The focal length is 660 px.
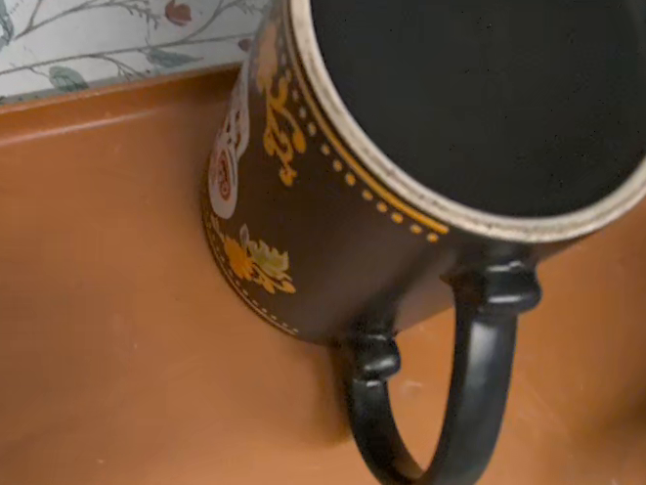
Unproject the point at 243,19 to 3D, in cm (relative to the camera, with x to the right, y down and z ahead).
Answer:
(-3.6, -8.7, 28.9)

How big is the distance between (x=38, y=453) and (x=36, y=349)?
0.03 metres

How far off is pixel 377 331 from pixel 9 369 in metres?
0.13

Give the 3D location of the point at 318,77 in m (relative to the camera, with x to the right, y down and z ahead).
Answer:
(-0.003, -0.033, 0.153)

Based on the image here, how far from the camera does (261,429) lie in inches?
9.19

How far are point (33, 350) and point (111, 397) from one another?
0.03m

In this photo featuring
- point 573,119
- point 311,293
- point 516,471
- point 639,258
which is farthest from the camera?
point 639,258

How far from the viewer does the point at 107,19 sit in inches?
10.50

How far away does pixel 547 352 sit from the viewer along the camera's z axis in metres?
0.28

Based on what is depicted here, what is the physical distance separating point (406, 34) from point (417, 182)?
1.48 inches

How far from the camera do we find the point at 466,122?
0.554 ft

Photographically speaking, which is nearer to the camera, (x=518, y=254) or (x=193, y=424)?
(x=518, y=254)

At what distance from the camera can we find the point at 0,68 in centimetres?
24.4

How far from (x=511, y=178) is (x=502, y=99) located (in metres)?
0.02

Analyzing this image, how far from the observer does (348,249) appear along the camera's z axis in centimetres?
17.8

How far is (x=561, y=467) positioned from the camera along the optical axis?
27.1 centimetres

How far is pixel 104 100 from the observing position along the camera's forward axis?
243mm

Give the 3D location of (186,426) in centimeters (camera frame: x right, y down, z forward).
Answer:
(-4.9, 6.1, 22.4)

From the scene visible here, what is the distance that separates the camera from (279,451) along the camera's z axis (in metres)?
0.23

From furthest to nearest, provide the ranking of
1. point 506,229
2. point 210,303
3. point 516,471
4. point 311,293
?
point 516,471 > point 210,303 > point 311,293 > point 506,229

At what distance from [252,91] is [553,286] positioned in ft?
0.56

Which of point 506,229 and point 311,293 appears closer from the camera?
point 506,229

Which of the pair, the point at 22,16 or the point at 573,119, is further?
the point at 22,16
